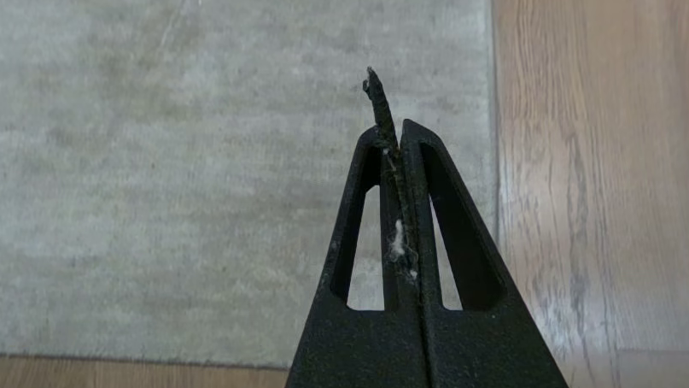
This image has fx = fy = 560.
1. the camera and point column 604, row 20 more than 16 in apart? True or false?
true
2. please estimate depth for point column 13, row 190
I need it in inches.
approx. 28.1 in
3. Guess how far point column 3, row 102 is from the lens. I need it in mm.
approx. 743 mm
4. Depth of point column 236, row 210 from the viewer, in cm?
approx. 70.1 cm
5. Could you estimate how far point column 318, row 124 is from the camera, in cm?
approx. 73.2 cm
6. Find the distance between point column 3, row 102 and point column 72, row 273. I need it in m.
approx. 0.258 m
